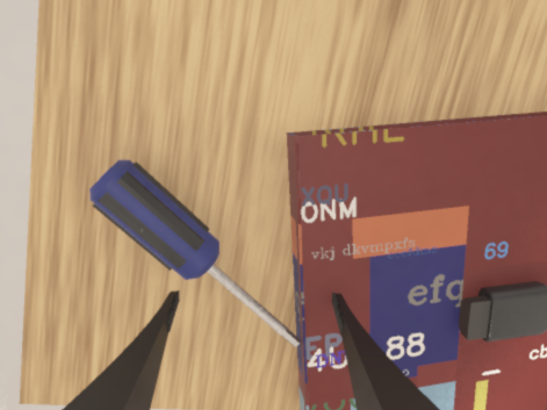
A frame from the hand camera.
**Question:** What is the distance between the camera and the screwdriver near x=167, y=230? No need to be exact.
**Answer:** 0.16 meters

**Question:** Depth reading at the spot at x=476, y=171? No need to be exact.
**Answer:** 0.18 meters

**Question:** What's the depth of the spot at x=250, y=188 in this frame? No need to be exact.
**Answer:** 0.18 meters

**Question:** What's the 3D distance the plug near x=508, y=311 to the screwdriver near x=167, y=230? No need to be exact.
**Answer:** 0.15 meters

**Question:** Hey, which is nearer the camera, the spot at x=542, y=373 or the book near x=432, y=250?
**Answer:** the book near x=432, y=250

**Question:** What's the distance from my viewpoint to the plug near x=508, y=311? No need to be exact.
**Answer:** 0.19 meters

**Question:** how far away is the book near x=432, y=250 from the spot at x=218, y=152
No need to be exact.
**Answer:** 0.10 meters

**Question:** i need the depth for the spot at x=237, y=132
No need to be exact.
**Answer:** 0.17 meters

